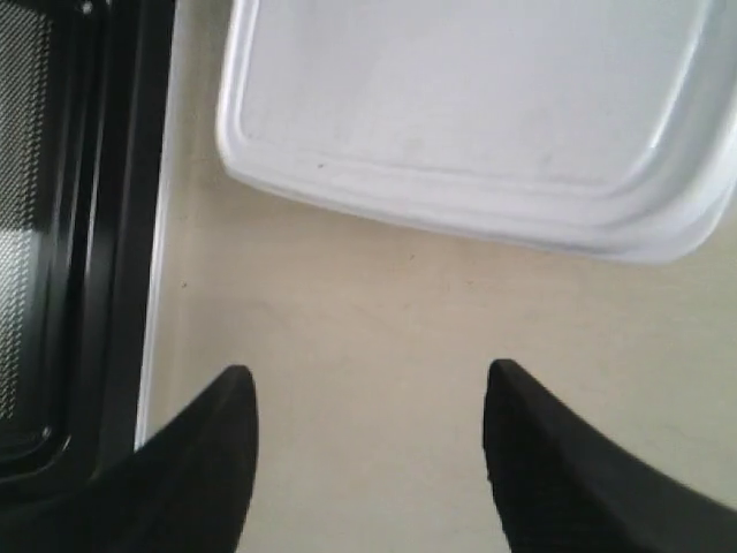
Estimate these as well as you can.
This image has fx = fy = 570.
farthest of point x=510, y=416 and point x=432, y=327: Point x=432, y=327.
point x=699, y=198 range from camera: 11.7 centimetres.
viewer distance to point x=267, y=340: 30.4 centimetres.
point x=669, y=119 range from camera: 12.5 centimetres.
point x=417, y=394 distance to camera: 23.5 centimetres.
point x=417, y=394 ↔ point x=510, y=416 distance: 14.4 centimetres.
